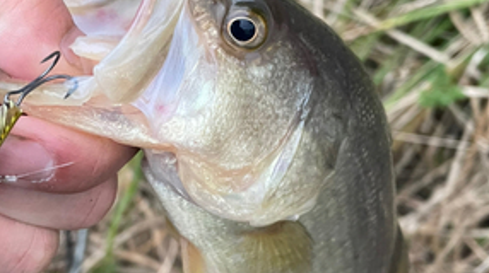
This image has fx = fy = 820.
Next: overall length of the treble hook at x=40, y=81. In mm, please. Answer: 19 millimeters end to end.
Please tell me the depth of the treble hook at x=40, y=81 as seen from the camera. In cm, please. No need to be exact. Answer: 22 centimeters or so.
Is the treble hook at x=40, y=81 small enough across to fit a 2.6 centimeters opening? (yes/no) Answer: Yes
